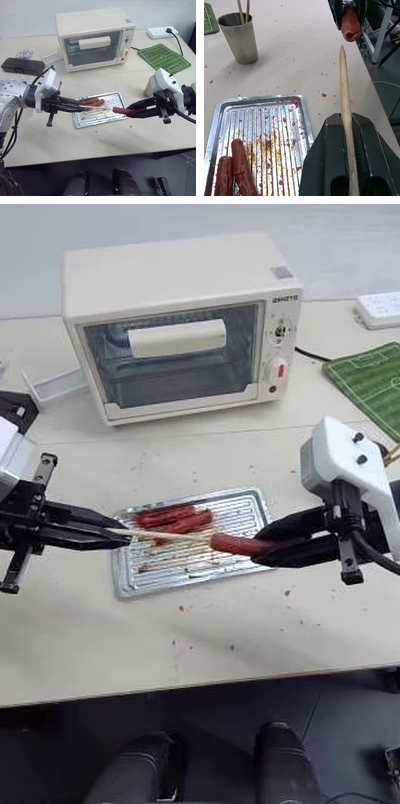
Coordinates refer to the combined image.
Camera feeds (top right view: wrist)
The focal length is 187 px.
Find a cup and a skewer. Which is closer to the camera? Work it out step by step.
Cup: at (238, 38), depth ≈ 34.5 cm
Skewer: at (344, 87), depth ≈ 11.1 cm
Compare the depths: 11.1 < 34.5
Closer: skewer
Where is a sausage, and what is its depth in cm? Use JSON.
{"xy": [350, 26], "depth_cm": 14.7}
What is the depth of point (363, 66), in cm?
40.0
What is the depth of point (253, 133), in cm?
26.8
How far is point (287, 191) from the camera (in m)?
0.217
